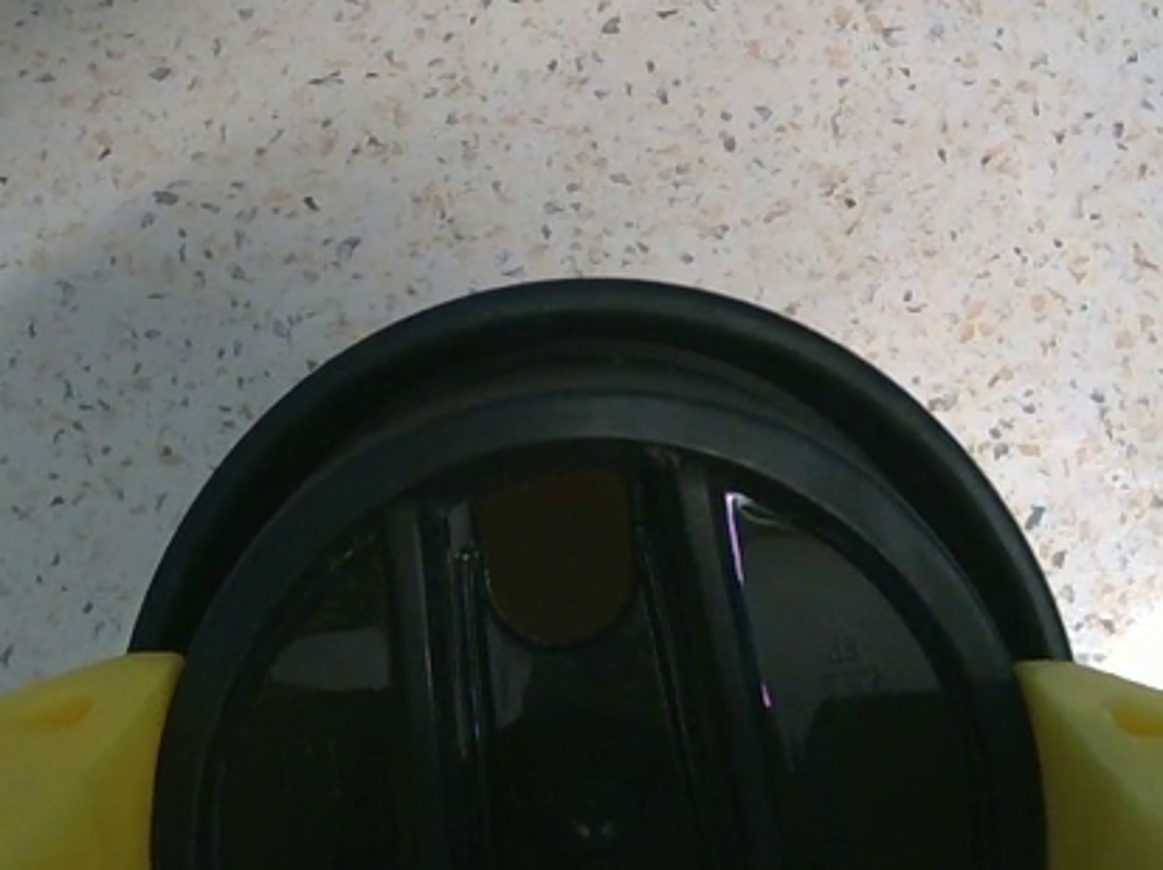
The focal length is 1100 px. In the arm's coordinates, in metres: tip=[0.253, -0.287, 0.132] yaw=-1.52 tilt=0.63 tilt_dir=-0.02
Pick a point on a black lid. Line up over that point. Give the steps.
Black lid: at (598, 679)
Where the gripper would land: (597, 722)
Error right in the picture ≈ -0.001 m
Error up in the picture ≈ 0.005 m
Picture right, in the arm's axes = (cos(yaw), sin(yaw)) = (cos(-1.52), sin(-1.52)) = (0.051, -0.999)
Picture up, in the arm's axes = (-sin(yaw), cos(yaw)) = (0.999, 0.051)
Move = error right × picture right + error up × picture up = -0.001 × (0.051, -0.999) + 0.005 × (0.999, 0.051) = (0.005, 0.001) m
Goal = tip + move = (0.253, -0.287) + (0.005, 0.001) = (0.258, -0.286) m
Distance to move = √(0.005² + 0.001²) = 0.005 m
Lined up to begin with (within 0.02 m)? 0.005 < 0.02, so yes
